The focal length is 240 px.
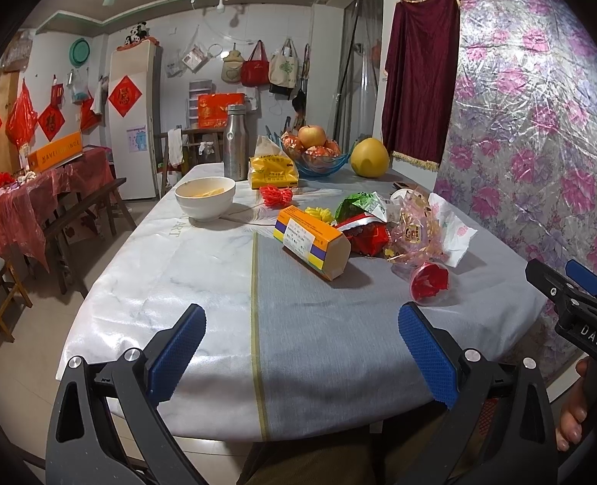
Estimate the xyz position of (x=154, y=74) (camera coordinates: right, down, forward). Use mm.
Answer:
(-1519, -1744, 1645)

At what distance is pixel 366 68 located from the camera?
1393 mm

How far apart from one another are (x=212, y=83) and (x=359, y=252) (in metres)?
2.517

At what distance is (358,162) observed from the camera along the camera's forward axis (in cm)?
70.2

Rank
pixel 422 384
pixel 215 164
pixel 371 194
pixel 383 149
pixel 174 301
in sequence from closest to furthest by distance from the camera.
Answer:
1. pixel 422 384
2. pixel 174 301
3. pixel 371 194
4. pixel 383 149
5. pixel 215 164

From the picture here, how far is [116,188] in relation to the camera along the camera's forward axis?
140.2 centimetres

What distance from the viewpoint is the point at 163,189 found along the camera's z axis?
208.8cm

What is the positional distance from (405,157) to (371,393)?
117.0 centimetres

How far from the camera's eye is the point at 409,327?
99 millimetres

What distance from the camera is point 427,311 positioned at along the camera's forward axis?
0.814 ft

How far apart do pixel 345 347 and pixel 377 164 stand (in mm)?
620

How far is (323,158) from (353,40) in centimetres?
217.4

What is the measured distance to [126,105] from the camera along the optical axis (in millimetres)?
1604

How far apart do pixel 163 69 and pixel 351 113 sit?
215.0cm

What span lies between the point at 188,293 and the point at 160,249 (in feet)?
0.396

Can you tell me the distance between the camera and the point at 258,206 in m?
0.482

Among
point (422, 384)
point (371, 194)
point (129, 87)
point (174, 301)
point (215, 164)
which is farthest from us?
point (129, 87)

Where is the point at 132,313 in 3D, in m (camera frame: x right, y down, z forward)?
(-0.190, 0.082, 0.213)

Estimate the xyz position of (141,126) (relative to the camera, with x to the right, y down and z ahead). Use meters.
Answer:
(-1.590, -1.162, 1.776)

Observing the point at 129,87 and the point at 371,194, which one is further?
the point at 129,87

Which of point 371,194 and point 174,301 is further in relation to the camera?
point 371,194

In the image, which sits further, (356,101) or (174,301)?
(356,101)

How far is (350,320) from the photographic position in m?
0.240
